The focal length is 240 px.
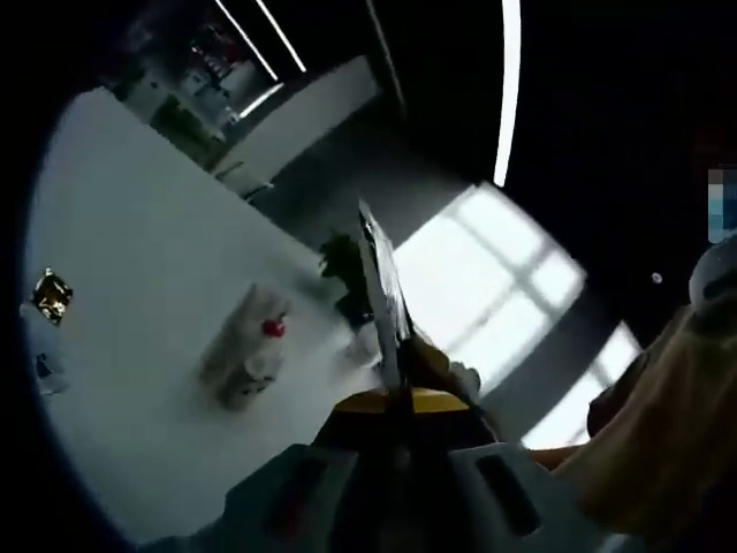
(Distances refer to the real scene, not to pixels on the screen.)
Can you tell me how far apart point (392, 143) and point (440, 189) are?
1.010 meters

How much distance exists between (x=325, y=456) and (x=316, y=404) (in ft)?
1.522

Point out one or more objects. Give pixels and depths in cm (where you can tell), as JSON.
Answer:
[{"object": "red cap", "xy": [273, 328], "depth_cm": 30.2}, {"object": "white table", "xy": [127, 230]}, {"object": "potted plant", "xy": [346, 267], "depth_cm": 102.0}, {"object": "thin flat packet", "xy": [380, 288]}]

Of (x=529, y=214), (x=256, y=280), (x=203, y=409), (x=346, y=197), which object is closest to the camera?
(x=203, y=409)

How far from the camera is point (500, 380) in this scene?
2.104m

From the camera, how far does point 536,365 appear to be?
206.7 centimetres

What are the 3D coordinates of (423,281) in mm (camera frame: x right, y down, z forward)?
(323, -14, 2553)

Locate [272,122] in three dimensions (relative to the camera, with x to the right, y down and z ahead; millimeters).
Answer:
(-1287, -1714, 1954)

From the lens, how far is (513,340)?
220.4 cm

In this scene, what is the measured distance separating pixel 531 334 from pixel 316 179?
10.608ft

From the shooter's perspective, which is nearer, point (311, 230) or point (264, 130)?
point (264, 130)

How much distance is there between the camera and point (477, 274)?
8.102 ft

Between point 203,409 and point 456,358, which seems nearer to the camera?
point 203,409

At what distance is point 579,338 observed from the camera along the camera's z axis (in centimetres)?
202.7

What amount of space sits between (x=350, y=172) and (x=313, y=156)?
2.282 ft

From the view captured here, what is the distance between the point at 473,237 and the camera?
2587 millimetres

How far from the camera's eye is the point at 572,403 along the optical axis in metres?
1.825

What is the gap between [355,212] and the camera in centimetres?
284.3
